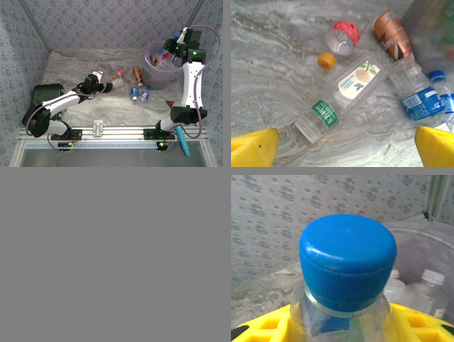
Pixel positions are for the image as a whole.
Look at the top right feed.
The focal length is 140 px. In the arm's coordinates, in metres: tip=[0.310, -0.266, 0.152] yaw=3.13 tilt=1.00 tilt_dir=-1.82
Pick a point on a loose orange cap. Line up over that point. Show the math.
Loose orange cap: pixel (326, 61)
Going straight down, the gripper lands at: (316, 147)
Offset right in the image ≈ -0.002 m
Offset up in the image ≈ 0.128 m
Image right, in the arm's axes = (cos(yaw), sin(yaw)) = (cos(3.13), sin(3.13)) = (-1.000, 0.012)
Image up, in the arm's axes = (-sin(yaw), cos(yaw)) = (-0.012, -1.000)
Move = offset right × image right + offset up × image up = -0.002 × (-1.000, 0.012) + 0.128 × (-0.012, -1.000) = (0.000, -0.128) m
Goal = tip + move = (0.310, -0.266) + (0.000, -0.128) = (0.310, -0.394) m
Length of the move = √(0.000² + (-0.128)²) = 0.128 m
Already lined up (within 0.02 m)? 0.128 ≥ 0.02, so no
